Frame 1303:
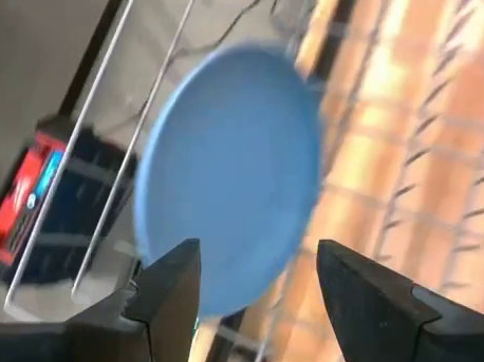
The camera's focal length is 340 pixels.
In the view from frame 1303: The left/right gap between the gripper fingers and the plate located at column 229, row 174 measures 1.0 centimeters left.
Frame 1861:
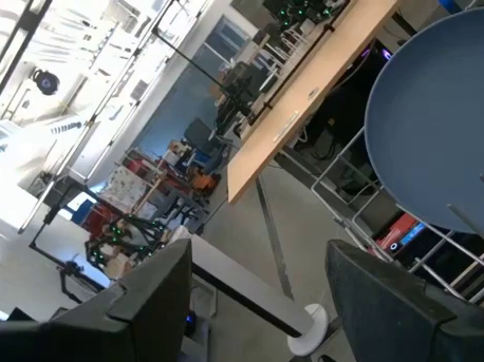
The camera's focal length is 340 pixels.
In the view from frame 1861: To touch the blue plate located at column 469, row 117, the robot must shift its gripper 20.2 centimeters right, 1.6 centimeters up and 20.9 centimeters forward.
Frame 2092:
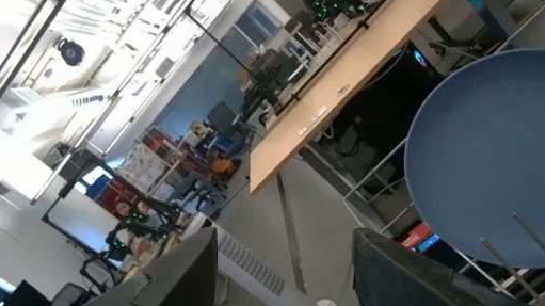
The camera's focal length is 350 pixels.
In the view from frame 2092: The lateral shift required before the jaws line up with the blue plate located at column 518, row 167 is 22.8 centimeters right.
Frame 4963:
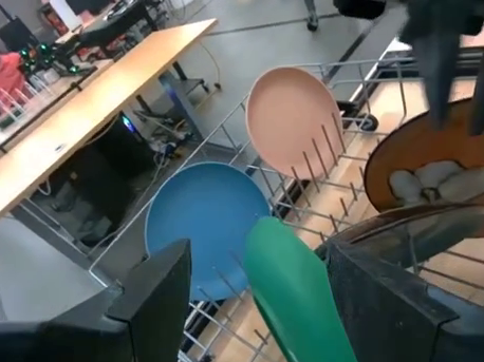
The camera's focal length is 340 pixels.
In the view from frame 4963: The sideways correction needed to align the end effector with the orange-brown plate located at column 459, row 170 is 21.9 centimeters right.
